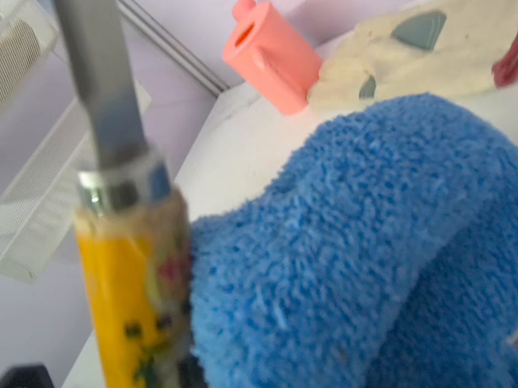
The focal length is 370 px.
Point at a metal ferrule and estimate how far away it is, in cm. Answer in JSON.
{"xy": [107, 193], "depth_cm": 6.0}
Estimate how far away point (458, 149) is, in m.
0.076
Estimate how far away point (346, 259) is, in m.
0.062
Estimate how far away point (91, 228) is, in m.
0.061
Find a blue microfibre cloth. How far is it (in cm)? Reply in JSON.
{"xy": [299, 270], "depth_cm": 6.1}
